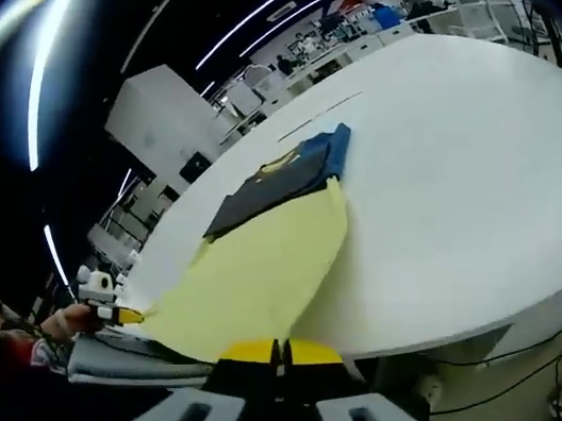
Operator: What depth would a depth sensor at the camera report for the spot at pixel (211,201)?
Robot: 73.0 cm
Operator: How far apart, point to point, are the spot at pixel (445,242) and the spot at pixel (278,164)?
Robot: 38.0 cm
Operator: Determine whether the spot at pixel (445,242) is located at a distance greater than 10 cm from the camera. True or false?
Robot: True
